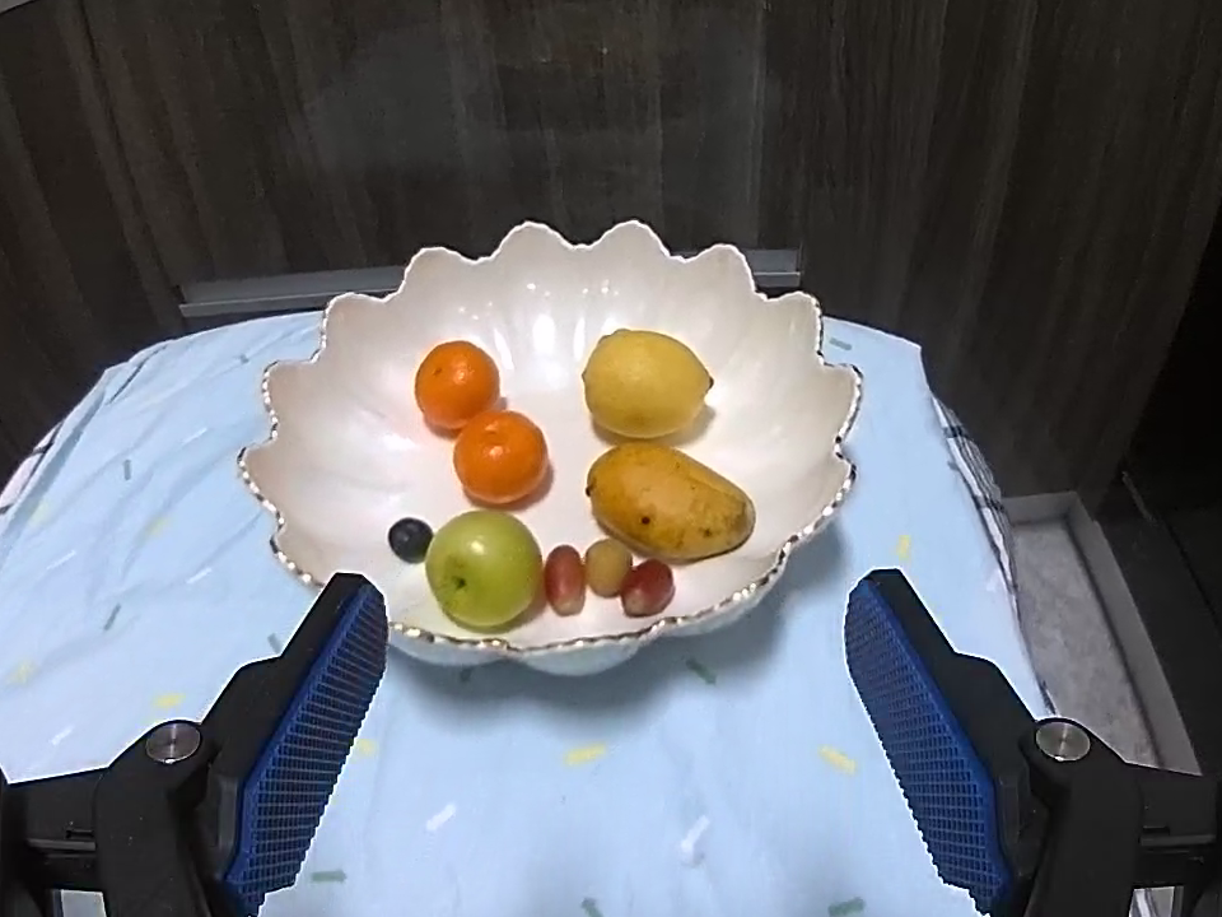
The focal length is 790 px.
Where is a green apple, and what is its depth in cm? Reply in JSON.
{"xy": [481, 571], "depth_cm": 30.3}
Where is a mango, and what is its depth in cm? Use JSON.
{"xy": [668, 502], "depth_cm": 33.4}
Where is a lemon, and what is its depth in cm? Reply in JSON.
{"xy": [647, 385], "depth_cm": 37.9}
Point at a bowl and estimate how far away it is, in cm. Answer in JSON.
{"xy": [373, 389], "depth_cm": 41.8}
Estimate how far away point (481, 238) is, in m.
0.645
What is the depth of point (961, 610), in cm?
30.8
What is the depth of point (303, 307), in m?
0.670
